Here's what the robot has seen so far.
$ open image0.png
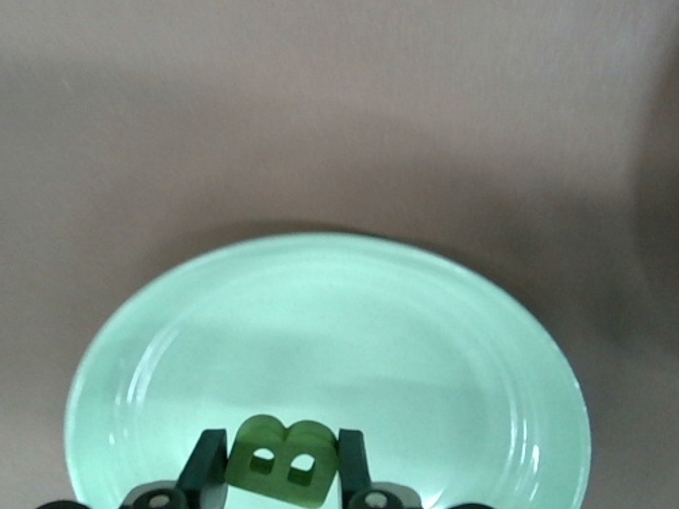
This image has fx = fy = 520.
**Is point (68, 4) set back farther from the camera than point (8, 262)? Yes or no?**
no

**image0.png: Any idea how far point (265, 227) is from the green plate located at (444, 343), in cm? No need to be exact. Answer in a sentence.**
They're about 8cm apart.

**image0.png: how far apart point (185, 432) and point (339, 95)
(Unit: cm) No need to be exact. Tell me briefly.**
Best guess: 15cm.

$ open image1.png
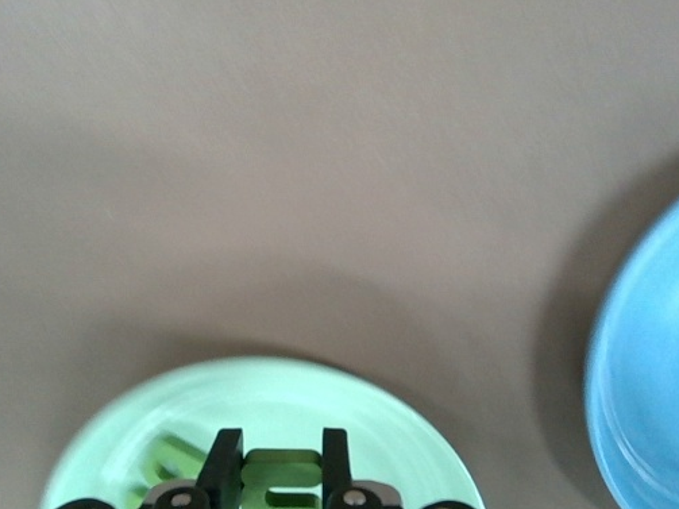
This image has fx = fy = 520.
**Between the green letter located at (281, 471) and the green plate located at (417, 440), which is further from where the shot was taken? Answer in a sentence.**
The green plate is further away.

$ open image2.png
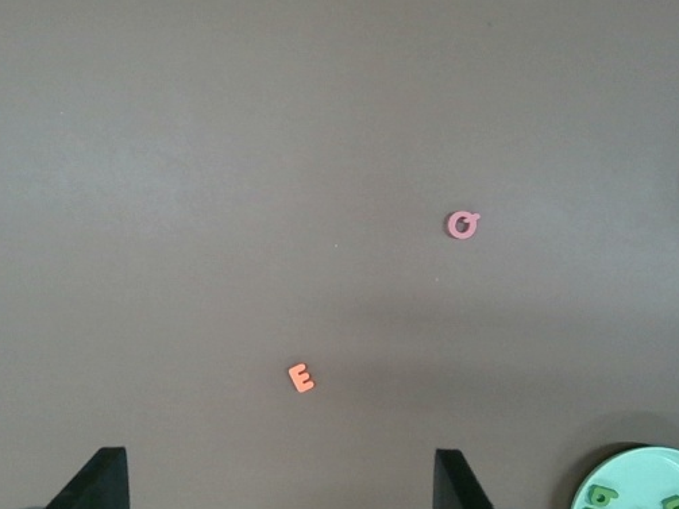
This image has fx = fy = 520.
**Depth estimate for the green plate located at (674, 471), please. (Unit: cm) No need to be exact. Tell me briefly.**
Depth: 66cm.

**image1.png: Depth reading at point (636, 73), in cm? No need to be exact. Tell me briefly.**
Roughly 22cm.

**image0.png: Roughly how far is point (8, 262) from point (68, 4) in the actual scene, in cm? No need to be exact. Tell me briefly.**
Around 10cm, point to point.

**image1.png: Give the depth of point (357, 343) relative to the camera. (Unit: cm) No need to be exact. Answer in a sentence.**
I'd estimate 23cm.

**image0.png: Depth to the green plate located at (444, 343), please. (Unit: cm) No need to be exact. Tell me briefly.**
About 20cm from the camera.

